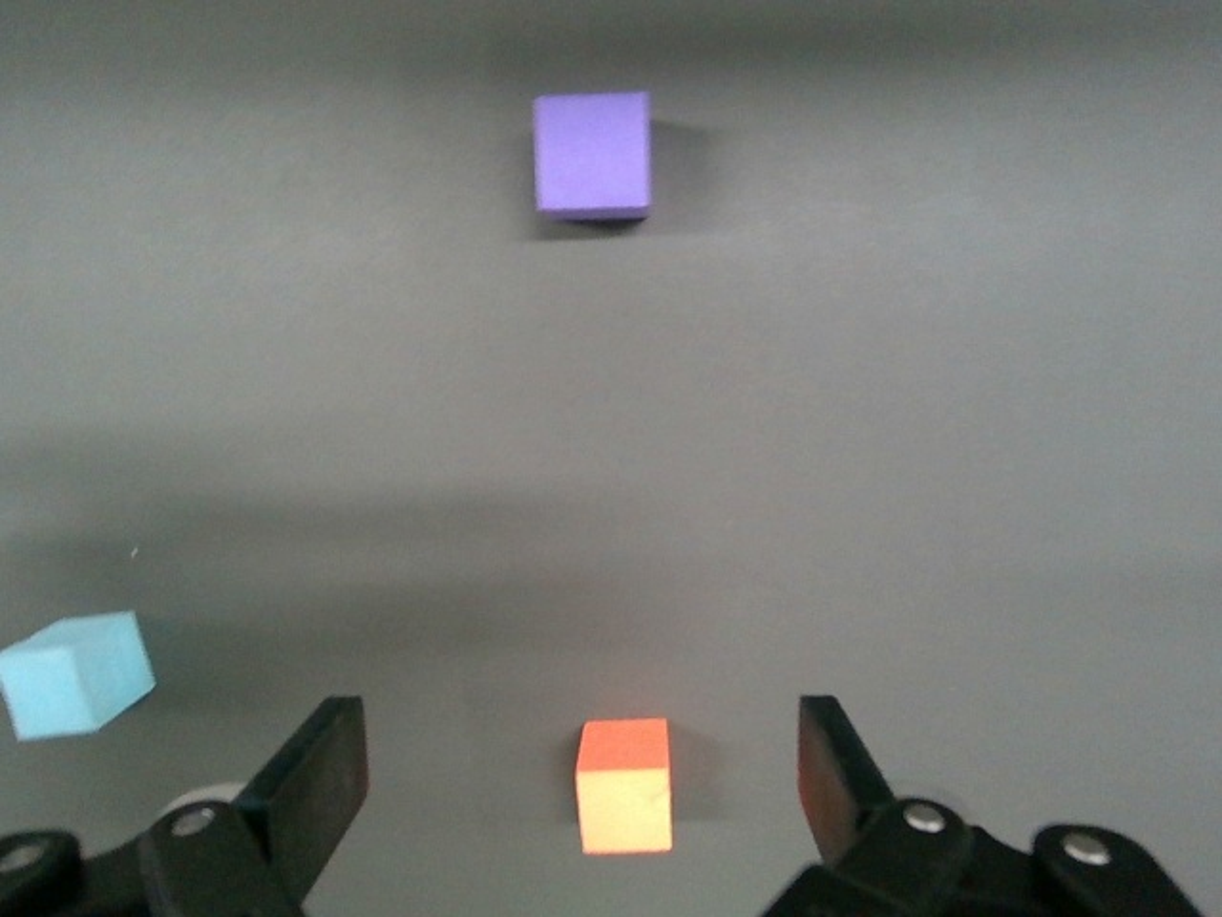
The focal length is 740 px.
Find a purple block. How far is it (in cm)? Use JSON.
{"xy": [592, 138], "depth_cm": 40.5}
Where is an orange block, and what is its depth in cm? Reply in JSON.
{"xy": [625, 753], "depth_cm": 50.4}
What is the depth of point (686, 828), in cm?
55.9
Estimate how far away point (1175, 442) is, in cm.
47.9
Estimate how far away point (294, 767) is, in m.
0.12
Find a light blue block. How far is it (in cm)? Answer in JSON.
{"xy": [83, 669], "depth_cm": 50.4}
